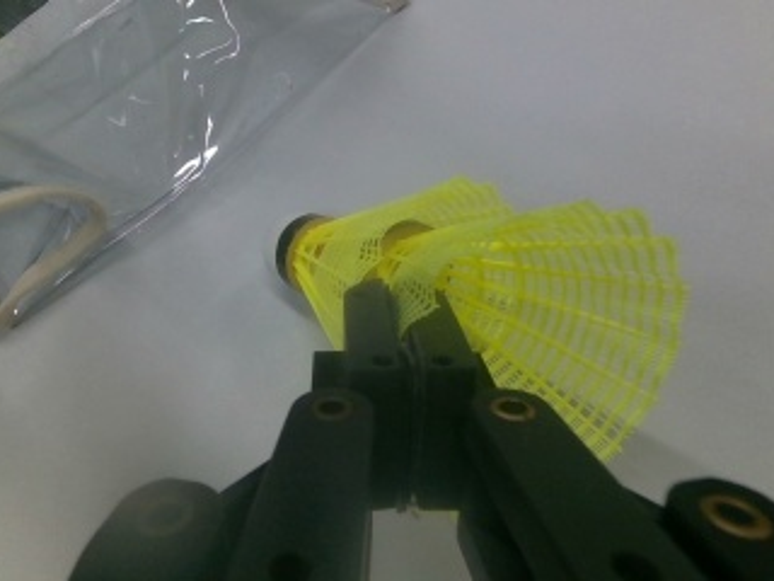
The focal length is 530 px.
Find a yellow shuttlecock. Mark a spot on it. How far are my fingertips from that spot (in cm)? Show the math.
Where the fingertips would meet: pixel (384, 320), depth ≈ 11.2 cm
Yellow shuttlecock: pixel (559, 282), depth ≈ 14.2 cm
Ahead = object depth - fingertip depth = 14.2 - 11.2 = 3.0 cm
Right of the fingertips ≈ 5.0 cm
Down from the fingertips ≈ -0.9 cm
Distance = √(ahead² + right² + down²) = √(3.0² + 5.0² + (-0.9)²) = 5.9 cm
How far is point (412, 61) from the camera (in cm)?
23.8
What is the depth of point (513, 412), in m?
0.073
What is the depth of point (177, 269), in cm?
21.3
